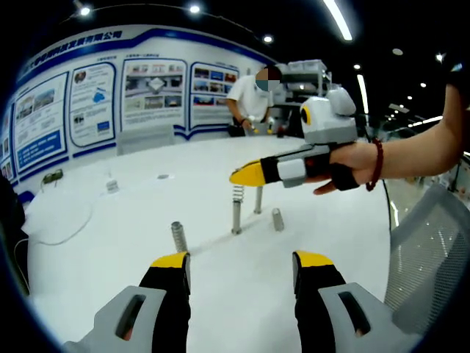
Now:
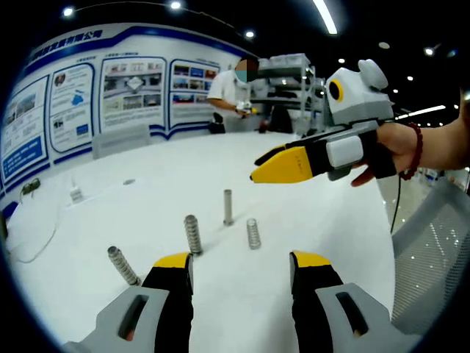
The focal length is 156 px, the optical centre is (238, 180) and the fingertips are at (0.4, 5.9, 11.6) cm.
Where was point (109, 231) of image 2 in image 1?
[143, 222]
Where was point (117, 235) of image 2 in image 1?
[150, 227]
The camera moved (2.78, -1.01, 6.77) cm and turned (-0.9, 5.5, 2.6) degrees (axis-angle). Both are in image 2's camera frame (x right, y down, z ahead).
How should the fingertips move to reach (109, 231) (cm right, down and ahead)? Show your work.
Same point in image 1: (143, 222)
Lens distortion: too large to triangulate
Depth by eye ≈ 18.6 cm
Right of the camera ≈ -22.0 cm
Down from the camera ≈ 8.6 cm
Offset = (right, down, depth) - fingertips = (-22.0, 8.6, 18.6) - (0.4, 5.9, 11.6) = (-22.4, 2.7, 7.0) cm
Between the fingers? no
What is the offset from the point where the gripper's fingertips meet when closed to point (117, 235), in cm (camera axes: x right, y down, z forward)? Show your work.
Same point in image 1: (150, 227)
Lens distortion: too large to triangulate
Depth by eye ≈ 18.3 cm
Right of the camera ≈ -19.6 cm
Down from the camera ≈ 8.9 cm
Offset = (right, down, depth) - fingertips = (-19.6, 8.9, 18.3) - (0.4, 5.9, 11.6) = (-20.0, 3.0, 6.7) cm
Between the fingers? no
